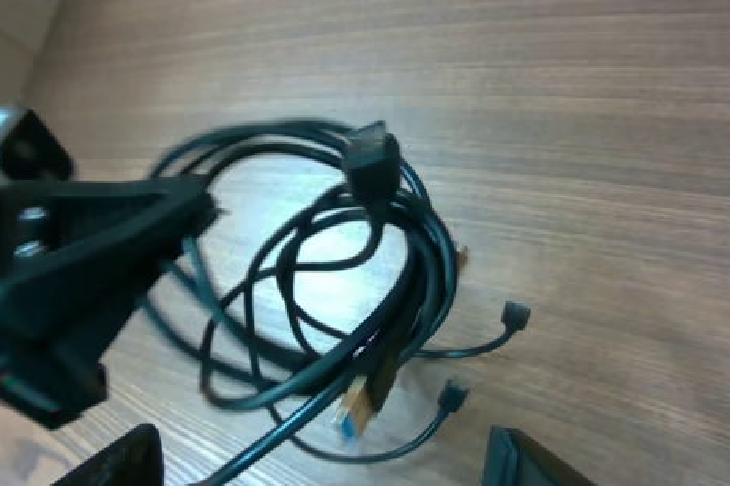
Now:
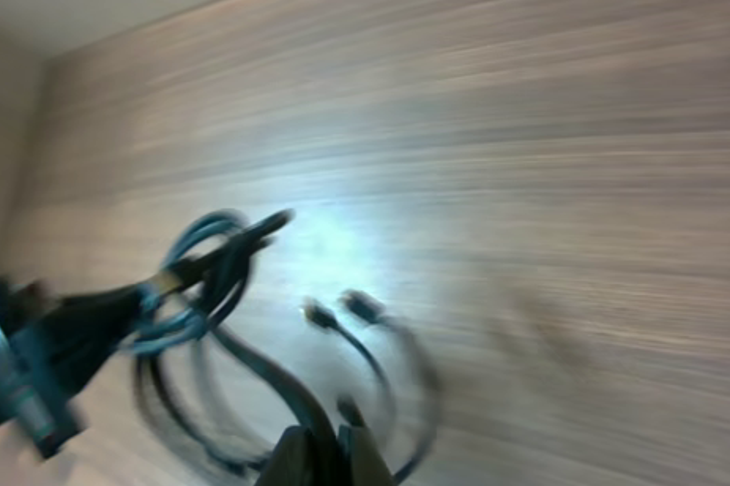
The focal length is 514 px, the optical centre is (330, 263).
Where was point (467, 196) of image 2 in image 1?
[566, 240]
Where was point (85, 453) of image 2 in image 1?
[53, 453]
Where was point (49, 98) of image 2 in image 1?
[57, 36]
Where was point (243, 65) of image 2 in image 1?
[299, 38]
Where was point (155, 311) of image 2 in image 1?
moved
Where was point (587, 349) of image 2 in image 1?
[702, 450]
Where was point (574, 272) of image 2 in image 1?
[694, 354]
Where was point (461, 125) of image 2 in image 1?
[566, 155]
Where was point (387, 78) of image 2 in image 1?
[478, 83]
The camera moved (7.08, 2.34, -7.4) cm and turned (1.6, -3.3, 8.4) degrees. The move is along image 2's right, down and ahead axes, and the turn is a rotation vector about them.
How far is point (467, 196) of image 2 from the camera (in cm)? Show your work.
Same point in image 1: (566, 240)
Lens distortion: small
Corrected for the turn = (566, 240) rotated by (-1.6, 3.3, -8.4) degrees = (597, 217)
Disparity in x = 597 - 467 = 130 px
Pixels from centre = 597 - 330 = 267 px
Depth = (focal length * move right - pixels from centre * move ahead) / disparity = (514 * 7.08 - 267 * (-7.4)) / 130 = (3639.12 - (-1975.8)) / 130 = 5614.92 / 130 = 43.2 cm
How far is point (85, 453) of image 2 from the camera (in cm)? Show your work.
Same point in image 1: (53, 453)
Lens distortion: small
Corrected for the turn = (53, 453) rotated by (-1.6, 3.3, -8.4) degrees = (118, 500)
Disparity in y = 500 - 453 = 47 px
Pixels from centre = 500 - 263 = 237 px
Depth = (focal length * move down - pixels from centre * move ahead) / disparity = (514 * 2.34 - 237 * (-7.4)) / 47 = (1202.76 - (-1753.8)) / 47 = 2956.56 / 47 = 62.9 cm
